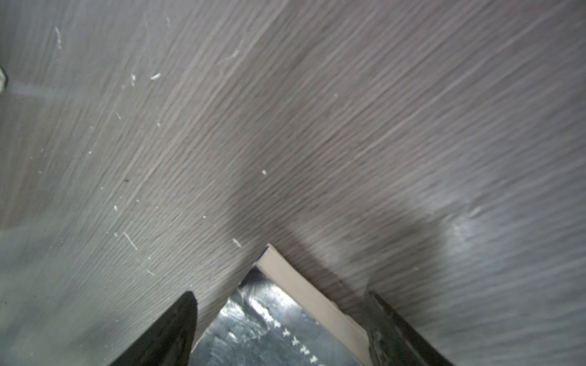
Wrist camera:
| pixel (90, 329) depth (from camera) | 20.2 cm |
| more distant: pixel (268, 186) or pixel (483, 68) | Pixel (268, 186) |
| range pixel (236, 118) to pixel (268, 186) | 3.5 cm |
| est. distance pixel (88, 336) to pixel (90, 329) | 1.4 cm |
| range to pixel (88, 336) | 20.7 cm |
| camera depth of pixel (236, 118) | 10.1 cm |
